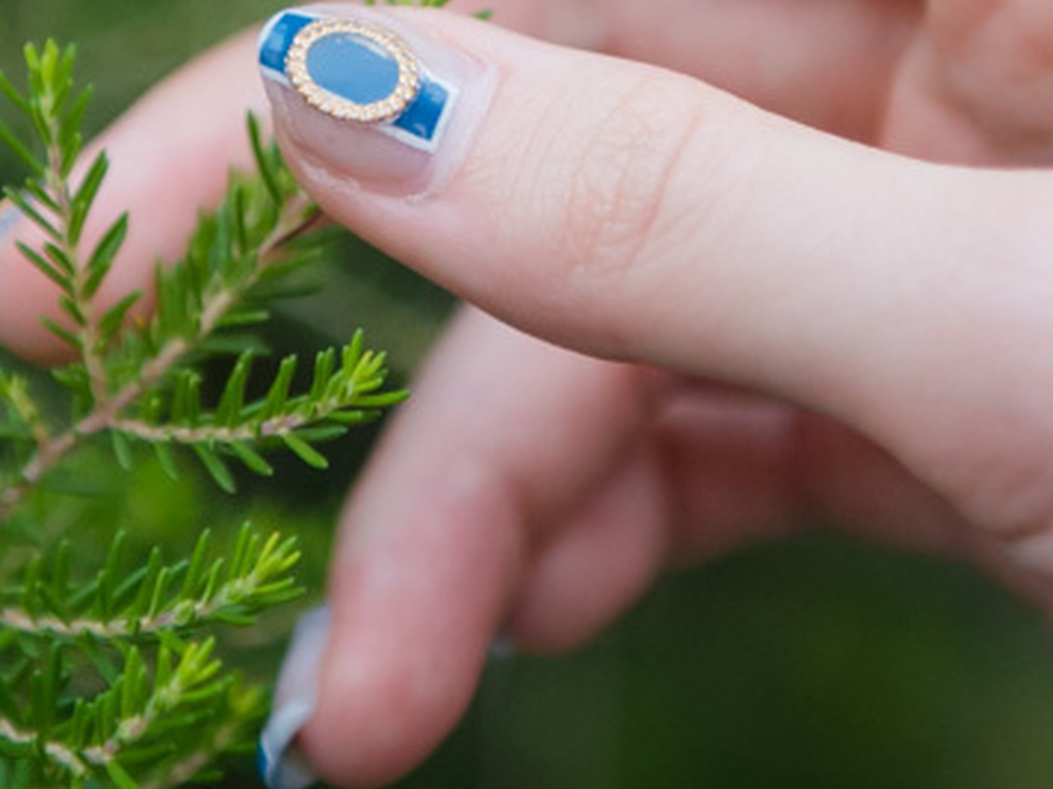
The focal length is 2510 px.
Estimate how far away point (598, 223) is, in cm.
14.8
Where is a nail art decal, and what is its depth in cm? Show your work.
Pixel: (356, 75)
Edges: (264, 28), (448, 116)
Size in the image = sqrt((448 - 264)^2 + (116 - 28)^2) = 204 px
Real size ≈ 1.2 cm
Distance = focal length * real size / size in the image = 2510 * 1.2 / 204 = 14.8 cm
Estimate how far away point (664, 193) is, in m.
0.147
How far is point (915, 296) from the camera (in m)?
0.145
